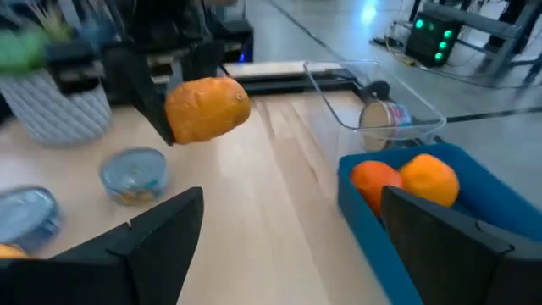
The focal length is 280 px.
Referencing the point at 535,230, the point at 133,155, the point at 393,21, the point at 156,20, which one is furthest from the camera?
the point at 393,21

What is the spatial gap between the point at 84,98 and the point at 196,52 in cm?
29.4

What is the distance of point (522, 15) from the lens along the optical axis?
236.2 cm

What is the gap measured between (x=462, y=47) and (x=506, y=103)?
1086mm

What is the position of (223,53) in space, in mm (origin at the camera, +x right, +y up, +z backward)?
(-45, 96, -273)

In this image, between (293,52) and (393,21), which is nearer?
(293,52)

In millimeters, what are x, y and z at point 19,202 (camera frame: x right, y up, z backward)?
(-300, -62, -327)

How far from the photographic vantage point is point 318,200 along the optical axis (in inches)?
15.26

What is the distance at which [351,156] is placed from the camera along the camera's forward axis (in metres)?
0.359

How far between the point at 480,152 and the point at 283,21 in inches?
129.81

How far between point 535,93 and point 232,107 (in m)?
3.532

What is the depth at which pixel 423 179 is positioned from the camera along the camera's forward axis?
13.28 inches

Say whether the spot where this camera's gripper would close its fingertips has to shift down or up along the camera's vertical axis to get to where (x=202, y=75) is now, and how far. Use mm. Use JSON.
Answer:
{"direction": "up", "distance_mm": 91}

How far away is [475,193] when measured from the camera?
1.206 ft

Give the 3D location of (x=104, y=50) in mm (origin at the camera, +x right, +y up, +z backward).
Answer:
(-137, 83, -226)

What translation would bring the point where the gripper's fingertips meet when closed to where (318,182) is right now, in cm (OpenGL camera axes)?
(6.4, -3.0, -30.6)

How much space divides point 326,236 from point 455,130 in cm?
219.2

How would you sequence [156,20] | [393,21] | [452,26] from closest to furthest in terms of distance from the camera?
[156,20] < [452,26] < [393,21]

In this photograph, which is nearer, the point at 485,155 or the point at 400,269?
the point at 400,269

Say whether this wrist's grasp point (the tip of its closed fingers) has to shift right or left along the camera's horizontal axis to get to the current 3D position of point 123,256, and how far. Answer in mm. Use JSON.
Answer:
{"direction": "left", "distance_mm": 42}

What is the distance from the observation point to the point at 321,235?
0.341m

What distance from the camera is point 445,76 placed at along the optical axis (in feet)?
9.523

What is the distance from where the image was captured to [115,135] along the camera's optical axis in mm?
492

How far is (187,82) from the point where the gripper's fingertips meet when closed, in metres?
0.169

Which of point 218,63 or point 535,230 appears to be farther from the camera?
point 535,230

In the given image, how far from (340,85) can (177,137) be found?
0.511 meters

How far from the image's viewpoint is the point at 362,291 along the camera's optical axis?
289 mm
